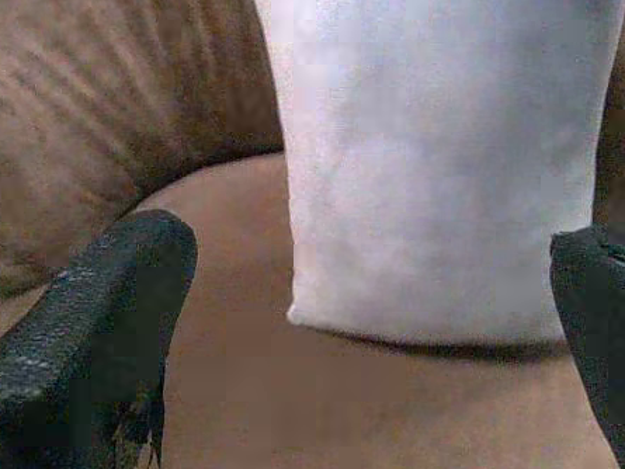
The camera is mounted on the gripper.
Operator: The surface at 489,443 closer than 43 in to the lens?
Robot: yes
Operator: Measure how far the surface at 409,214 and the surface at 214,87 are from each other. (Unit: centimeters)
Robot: approx. 39.7 cm
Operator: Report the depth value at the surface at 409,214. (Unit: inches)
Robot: approx. 16.0 in
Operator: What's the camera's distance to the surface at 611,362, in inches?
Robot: approx. 3.3 in
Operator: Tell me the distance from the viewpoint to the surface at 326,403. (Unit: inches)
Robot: approx. 20.0 in
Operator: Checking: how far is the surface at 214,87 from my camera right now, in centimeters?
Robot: approx. 71.0 cm
